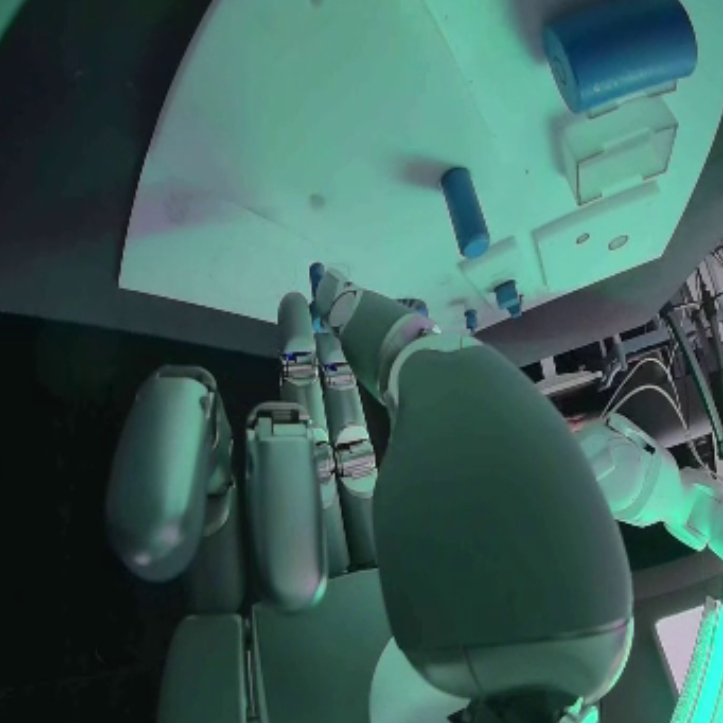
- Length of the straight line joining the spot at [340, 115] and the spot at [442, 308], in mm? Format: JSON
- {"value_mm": 222}
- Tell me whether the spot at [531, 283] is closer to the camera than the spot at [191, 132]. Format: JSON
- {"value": false}
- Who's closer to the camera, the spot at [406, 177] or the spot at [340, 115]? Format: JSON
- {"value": "spot at [340, 115]"}
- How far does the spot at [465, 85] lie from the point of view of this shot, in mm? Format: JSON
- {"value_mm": 103}
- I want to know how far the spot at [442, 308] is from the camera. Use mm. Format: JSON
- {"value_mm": 309}
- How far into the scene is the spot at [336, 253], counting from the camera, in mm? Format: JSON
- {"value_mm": 204}
